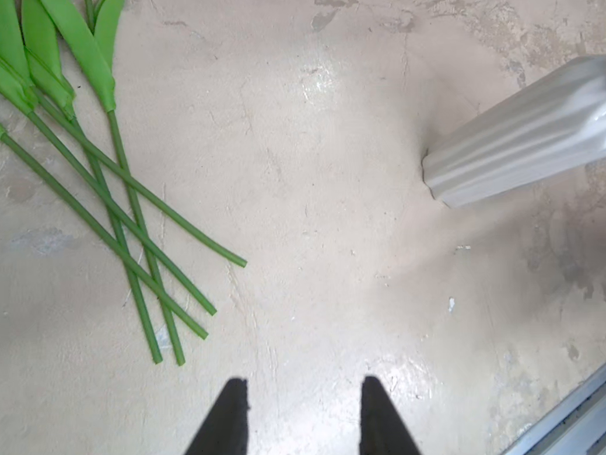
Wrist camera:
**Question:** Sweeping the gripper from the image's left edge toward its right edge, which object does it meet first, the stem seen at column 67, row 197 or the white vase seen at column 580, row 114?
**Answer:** The stem

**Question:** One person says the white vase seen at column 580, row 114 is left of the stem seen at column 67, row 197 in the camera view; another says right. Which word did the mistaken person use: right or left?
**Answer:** Left

